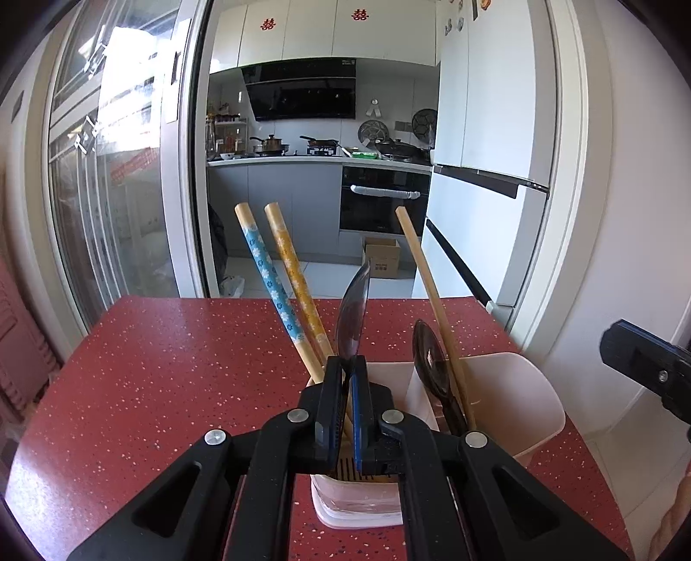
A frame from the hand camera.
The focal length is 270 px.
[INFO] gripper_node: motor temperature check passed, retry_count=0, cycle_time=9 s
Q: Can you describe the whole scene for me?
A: A red speckled table fills the foreground, with a pale pink container holding chopsticks and spoons in front of a black gripper. Beyond it, a doorway opens onto a kitchen with white upper cabinets, grey lower cabinets, a black range hood and pots on the counter. A white fridge stands on the right, and a glass-panelled door is on the left.
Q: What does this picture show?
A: A black gripper is reaching toward a pale pink holder of chopsticks and other utensils on a red speckled table, with a kitchen in the background.
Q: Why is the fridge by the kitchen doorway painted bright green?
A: It isn't green; the fridge is white.
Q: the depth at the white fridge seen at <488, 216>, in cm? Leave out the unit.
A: 58.4
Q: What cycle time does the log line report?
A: The log line reports a cycle time of 9 s.
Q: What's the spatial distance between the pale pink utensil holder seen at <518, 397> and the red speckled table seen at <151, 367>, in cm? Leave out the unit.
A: 41.6
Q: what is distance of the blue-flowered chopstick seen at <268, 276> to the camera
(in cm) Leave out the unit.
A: 13.3
